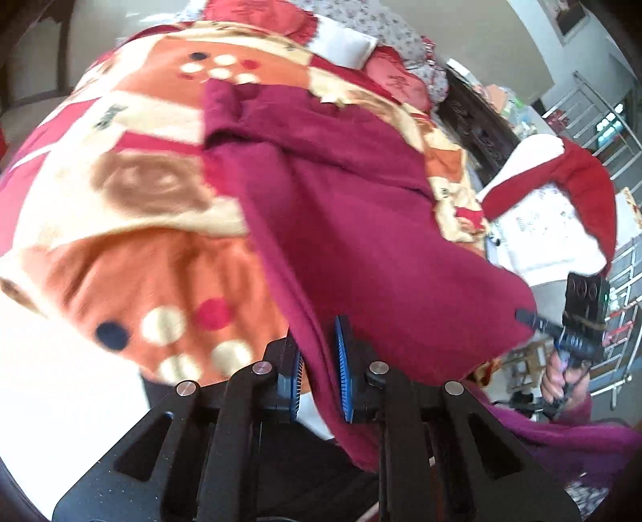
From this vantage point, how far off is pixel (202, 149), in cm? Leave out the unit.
25.6
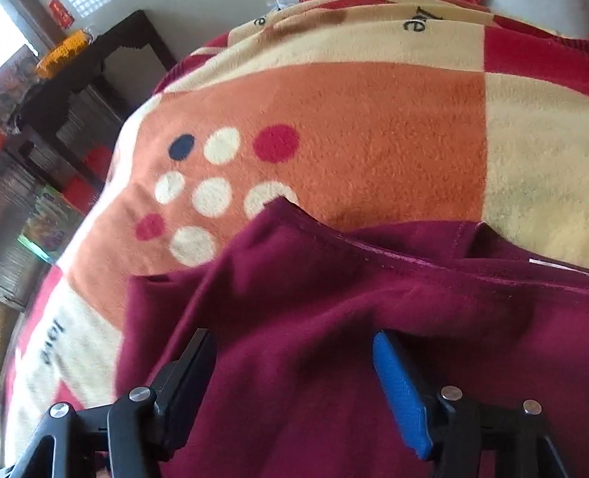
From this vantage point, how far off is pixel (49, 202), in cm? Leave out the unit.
140.9
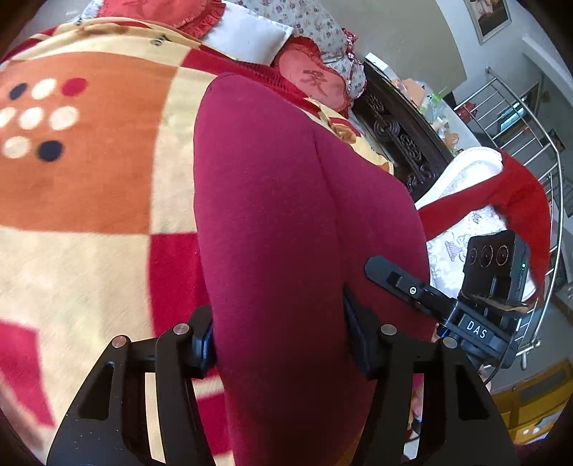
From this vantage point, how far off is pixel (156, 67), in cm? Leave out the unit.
18.8
